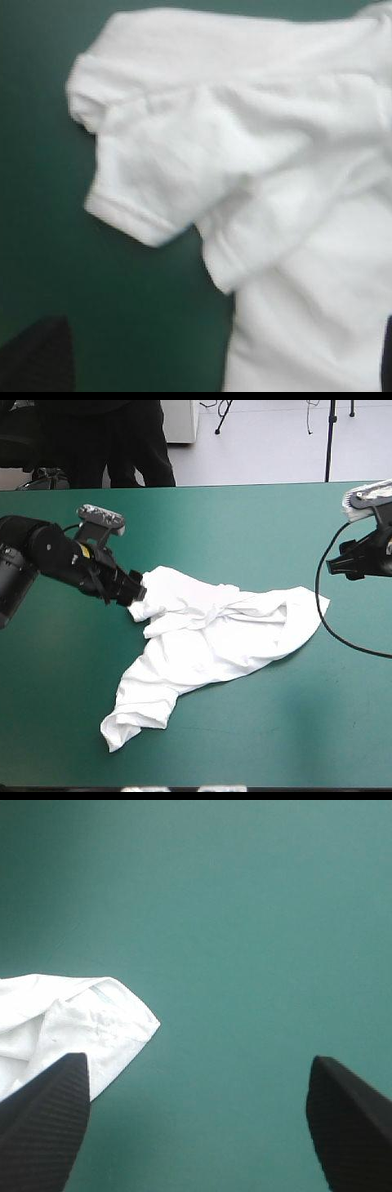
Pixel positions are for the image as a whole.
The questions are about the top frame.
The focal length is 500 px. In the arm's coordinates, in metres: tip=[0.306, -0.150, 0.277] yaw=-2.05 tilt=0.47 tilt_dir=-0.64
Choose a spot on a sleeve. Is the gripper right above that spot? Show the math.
Sleeve: pixel (140, 202)
Where the gripper would land: (205, 299)
Error right in the image ~ -0.038 m
Error up in the image ~ 0.059 m
Image right, in the arm's axes = (cos(yaw), sin(yaw)) = (cos(-2.05), sin(-2.05)) = (-0.461, -0.887)
Image up, in the arm's axes = (-sin(yaw), cos(yaw)) = (0.887, -0.461)
Move = error right * image right + error up * image up = -0.038 * (-0.461, -0.887) + 0.059 * (0.887, -0.461) = (0.070, 0.007) m
Target = tip + move = (0.306, -0.150) + (0.070, 0.007) = (0.376, -0.143) m
Distance to move = sqrt(0.070**2 + 0.007**2) = 0.070 m
Lined up (within 0.02 m)? 0.070 >= 0.02, so no
